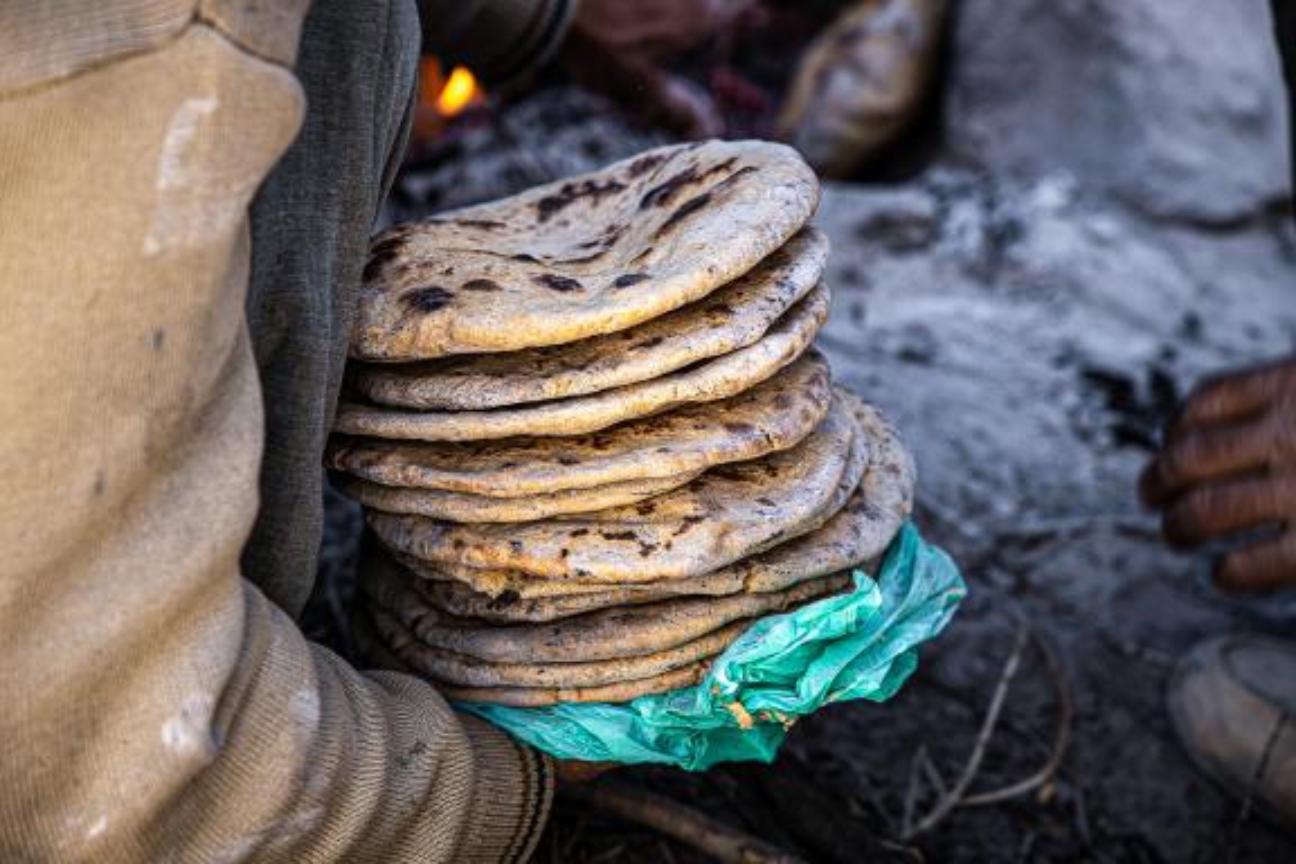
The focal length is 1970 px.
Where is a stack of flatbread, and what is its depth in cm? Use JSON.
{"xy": [608, 430], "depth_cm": 83.6}
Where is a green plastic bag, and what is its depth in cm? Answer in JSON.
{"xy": [766, 673], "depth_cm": 83.7}
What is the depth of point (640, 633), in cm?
83.0
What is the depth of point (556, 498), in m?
0.815
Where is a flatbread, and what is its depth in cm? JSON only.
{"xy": [606, 451], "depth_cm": 81.9}
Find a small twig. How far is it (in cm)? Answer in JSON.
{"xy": [979, 745], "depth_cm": 106.5}
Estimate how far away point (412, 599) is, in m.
0.898
